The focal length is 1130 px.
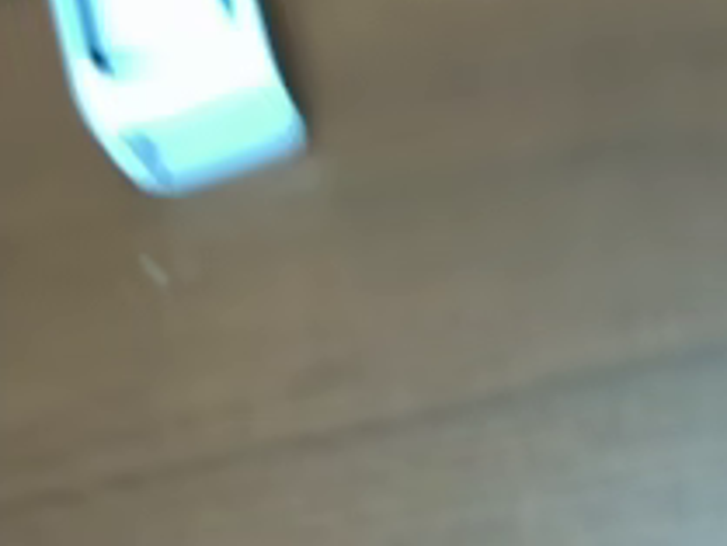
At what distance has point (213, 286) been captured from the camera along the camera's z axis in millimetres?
529

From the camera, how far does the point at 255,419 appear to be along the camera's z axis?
0.494m

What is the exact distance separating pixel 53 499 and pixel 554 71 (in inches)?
11.73

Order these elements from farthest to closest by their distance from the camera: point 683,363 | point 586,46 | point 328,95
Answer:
point 328,95 > point 586,46 > point 683,363

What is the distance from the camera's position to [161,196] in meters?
0.562

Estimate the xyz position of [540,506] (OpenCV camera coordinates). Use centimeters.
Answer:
(7.0, 9.1, 43.8)

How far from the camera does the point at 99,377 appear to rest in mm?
527

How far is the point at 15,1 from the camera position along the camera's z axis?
0.654 meters

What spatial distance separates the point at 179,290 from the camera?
0.535 meters

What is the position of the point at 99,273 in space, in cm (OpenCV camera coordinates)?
(-12.6, 0.0, 55.3)

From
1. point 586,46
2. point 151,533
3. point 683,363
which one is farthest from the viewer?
point 586,46

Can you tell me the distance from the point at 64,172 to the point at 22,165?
0.027 meters

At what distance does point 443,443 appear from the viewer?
462mm

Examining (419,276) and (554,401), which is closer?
(554,401)

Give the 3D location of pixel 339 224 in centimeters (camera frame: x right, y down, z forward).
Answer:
(-1.0, -2.3, 52.4)

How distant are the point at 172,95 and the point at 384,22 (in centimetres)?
12.3

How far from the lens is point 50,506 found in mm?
506

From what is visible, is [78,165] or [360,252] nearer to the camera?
[360,252]

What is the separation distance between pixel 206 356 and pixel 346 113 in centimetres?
13.5

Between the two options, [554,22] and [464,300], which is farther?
[554,22]

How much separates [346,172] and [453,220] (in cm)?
6.2

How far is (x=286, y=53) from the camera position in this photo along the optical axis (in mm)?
577

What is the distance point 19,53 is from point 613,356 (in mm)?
376
